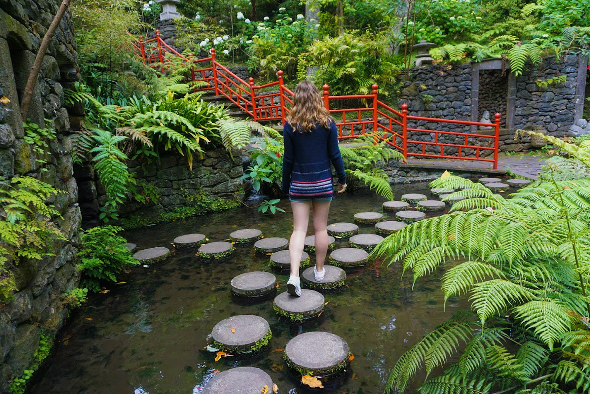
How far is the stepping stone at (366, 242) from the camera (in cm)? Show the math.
Edges: (349, 241), (383, 237)
True span ≈ 40.7 cm
Span in the image = sqrt((383 - 349)^2 + (241 - 237)^2) = 34 px
Focal length ≈ 350 px
Depth = focal length * true span / span in the image = 350 * 40.7 / 34 = 419.0 cm
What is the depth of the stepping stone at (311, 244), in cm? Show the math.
Edges: (304, 243), (335, 244)
True span ≈ 36.2 cm
Span in the image = sqrt((335 - 304)^2 + (244 - 243)^2) = 31 px
Depth = focal length * true span / span in the image = 350 * 36.2 / 31 = 408.7 cm
